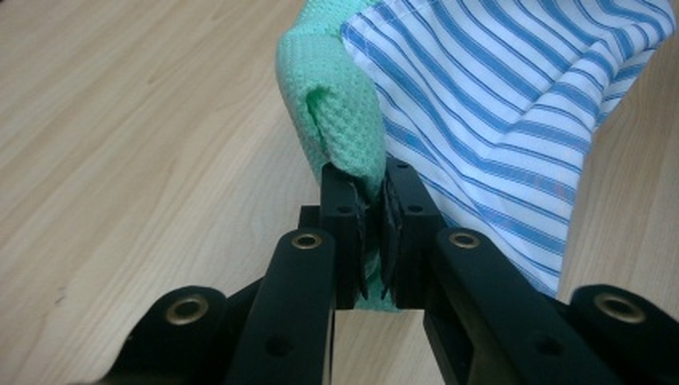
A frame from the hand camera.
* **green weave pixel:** (341, 121)
